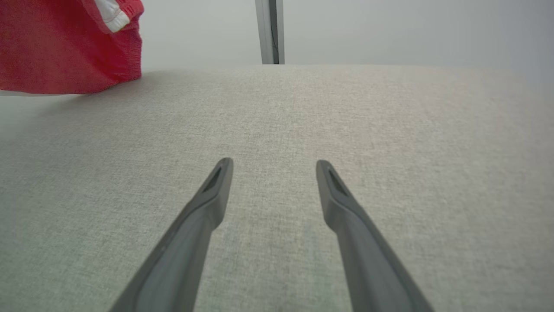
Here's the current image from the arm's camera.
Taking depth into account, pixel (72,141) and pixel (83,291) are 170 mm apart.
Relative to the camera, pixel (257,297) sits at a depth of 110 mm.
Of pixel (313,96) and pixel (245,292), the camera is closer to pixel (245,292).
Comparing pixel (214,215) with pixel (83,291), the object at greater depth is pixel (83,291).
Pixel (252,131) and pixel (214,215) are 133 mm apart.
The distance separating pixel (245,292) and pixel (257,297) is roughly 7 mm.
